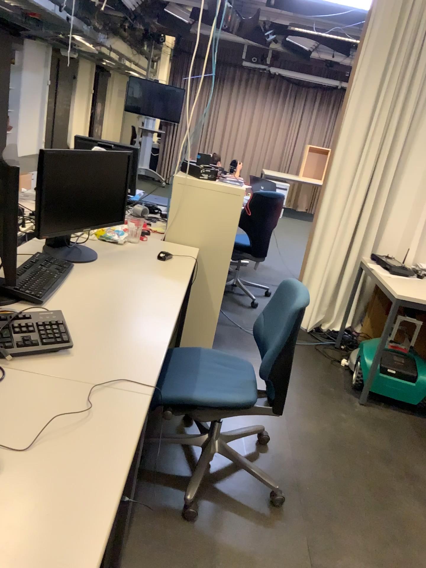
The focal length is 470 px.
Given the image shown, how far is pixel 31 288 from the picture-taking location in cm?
174

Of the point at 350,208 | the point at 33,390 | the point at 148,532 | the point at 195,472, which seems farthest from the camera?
the point at 350,208

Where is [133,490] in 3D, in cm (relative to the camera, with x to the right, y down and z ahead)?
(-28, 72, 162)

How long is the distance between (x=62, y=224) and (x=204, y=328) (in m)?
1.27

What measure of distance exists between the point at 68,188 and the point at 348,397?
6.77 feet

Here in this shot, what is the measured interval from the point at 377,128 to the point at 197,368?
227 centimetres

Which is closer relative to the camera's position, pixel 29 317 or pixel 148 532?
pixel 29 317

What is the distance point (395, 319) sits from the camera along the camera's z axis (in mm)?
2768

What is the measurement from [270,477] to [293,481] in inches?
4.1

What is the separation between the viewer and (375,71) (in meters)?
3.19

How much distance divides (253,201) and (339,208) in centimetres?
66

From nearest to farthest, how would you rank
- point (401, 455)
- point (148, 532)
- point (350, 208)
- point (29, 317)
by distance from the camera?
point (29, 317), point (148, 532), point (401, 455), point (350, 208)

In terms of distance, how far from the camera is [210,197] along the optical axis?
271 cm

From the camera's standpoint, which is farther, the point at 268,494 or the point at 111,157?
the point at 111,157

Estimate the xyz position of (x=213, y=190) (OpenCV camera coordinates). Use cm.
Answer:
(-1, -52, 270)

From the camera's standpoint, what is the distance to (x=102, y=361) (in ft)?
4.58

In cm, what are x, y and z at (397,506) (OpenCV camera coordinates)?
(82, 100, 212)

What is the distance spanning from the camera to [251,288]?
455 centimetres

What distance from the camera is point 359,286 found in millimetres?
3650

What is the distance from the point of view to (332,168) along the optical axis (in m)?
3.43

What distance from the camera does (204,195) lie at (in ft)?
8.88

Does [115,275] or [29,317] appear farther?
[115,275]

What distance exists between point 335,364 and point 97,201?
2076 millimetres
